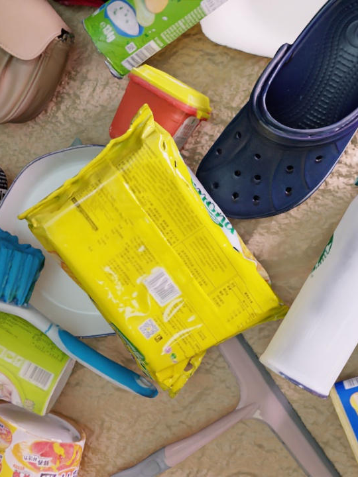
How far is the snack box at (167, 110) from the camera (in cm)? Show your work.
Endpoints: (126, 87), (209, 117)
Actual span ≈ 8.9 cm
Span in the image = √((209 - 126)² + (117 - 87)²) = 88 px
Focal length ≈ 610 px
Depth = focal length · actual span / span in the image = 610 · 8.9 / 88 = 61.7 cm
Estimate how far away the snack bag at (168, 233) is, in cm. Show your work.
Endpoints: (86, 164), (228, 339)
Actual span ≈ 21.0 cm
Span in the image = √((228 - 86)² + (339 - 164)²) = 225 px
Depth = focal length · actual span / span in the image = 610 · 21.0 / 225 = 56.9 cm
